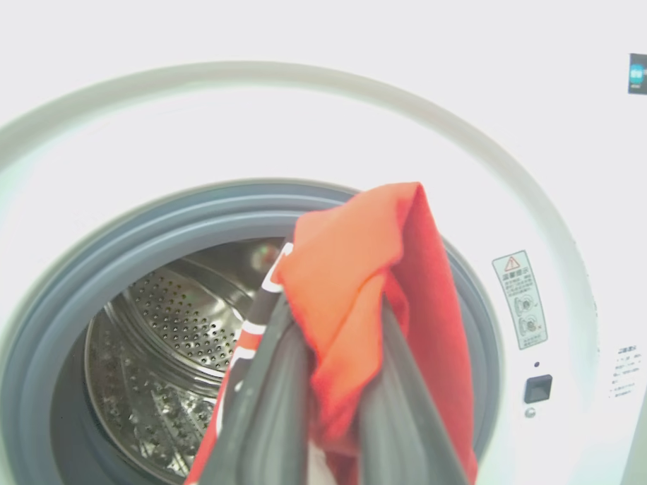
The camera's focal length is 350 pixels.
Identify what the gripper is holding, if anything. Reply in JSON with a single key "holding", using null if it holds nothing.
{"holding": "red-orange cloth"}

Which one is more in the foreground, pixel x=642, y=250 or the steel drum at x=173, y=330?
pixel x=642, y=250

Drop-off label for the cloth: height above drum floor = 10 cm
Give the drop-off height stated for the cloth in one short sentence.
The stated drop-off height is 10 cm above the drum floor.

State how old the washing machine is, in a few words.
Can't tell from the photo.

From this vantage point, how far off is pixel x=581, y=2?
188 mm, roughly.

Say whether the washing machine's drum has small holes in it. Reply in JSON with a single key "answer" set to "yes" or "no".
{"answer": "yes"}

